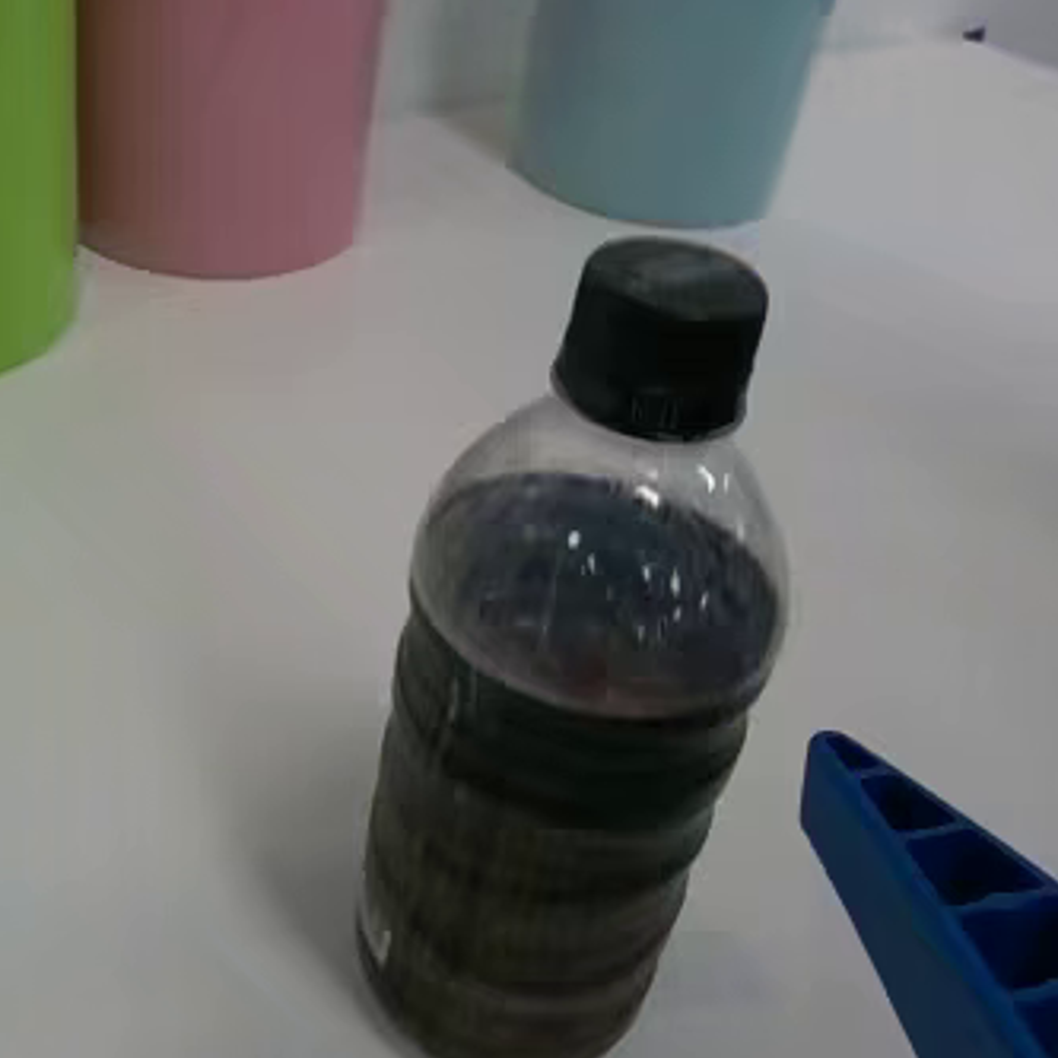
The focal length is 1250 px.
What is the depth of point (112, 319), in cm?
53.8
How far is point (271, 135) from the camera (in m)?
0.539
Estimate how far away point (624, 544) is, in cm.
20.2
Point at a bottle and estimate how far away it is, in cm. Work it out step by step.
Position in the image: (576, 710)
Endpoints: (402, 630), (759, 691)
Size in pixels = sqrt((759 - 402)^2 + (691 - 630)^2) = 362 px
Physical size ≈ 6.4 cm
Depth = focal length * physical size / size in pixels = 1250 * 6.4 / 362 = 22.1 cm
